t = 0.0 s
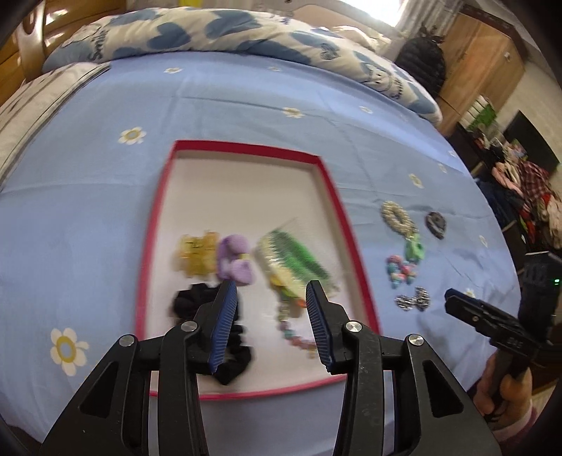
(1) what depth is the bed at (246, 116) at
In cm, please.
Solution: 35.9 cm
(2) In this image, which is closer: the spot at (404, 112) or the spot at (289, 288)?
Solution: The spot at (289, 288)
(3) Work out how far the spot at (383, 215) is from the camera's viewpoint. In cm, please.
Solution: 31.8 cm
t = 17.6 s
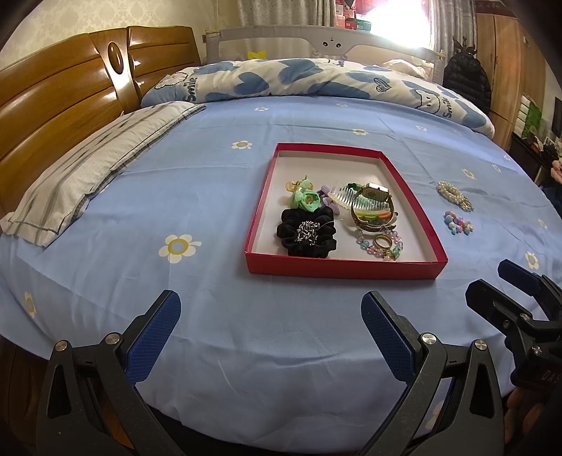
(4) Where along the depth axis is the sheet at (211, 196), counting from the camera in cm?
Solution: 30.8 cm
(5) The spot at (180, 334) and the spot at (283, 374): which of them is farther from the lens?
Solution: The spot at (180, 334)
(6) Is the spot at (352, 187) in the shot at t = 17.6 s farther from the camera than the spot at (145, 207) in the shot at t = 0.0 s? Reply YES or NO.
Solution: YES
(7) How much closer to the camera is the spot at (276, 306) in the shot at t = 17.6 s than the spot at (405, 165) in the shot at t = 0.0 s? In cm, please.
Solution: 26.8 cm
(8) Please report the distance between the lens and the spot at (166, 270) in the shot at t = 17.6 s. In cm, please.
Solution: 20.9 cm
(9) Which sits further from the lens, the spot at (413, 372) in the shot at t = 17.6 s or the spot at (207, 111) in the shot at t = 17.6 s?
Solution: The spot at (207, 111) in the shot at t = 17.6 s
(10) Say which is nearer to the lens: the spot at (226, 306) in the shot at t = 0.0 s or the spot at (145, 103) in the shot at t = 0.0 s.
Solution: The spot at (226, 306) in the shot at t = 0.0 s
